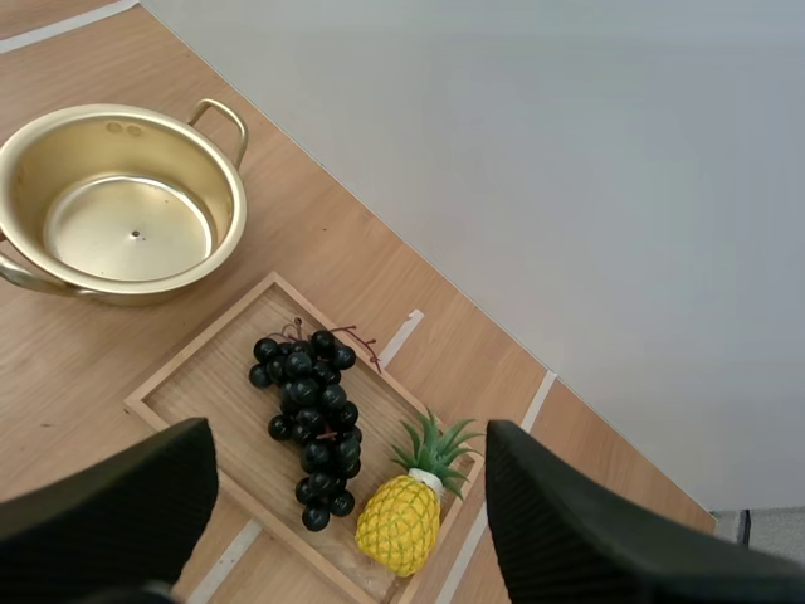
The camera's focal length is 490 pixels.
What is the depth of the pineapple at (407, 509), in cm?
37.0
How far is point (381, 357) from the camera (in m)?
0.474
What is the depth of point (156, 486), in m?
0.090
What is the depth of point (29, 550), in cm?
6.2
